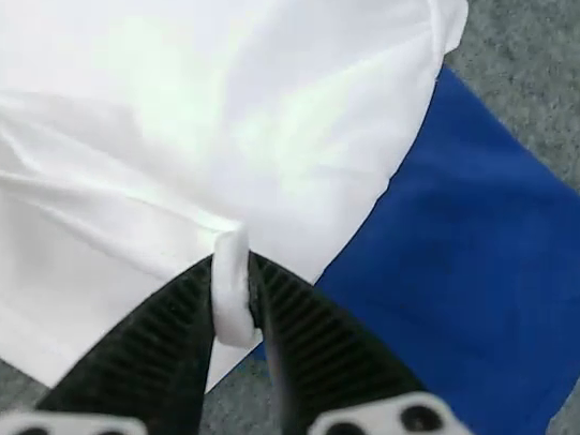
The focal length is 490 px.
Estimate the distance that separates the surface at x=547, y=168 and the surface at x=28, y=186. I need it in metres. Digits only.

0.233

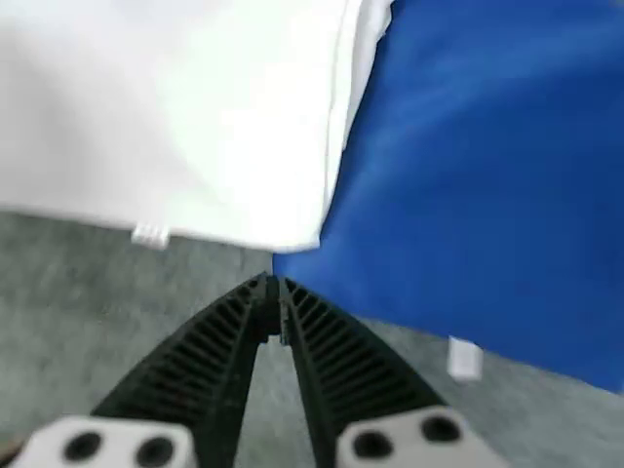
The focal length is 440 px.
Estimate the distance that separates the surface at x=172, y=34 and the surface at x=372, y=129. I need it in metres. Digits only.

0.081

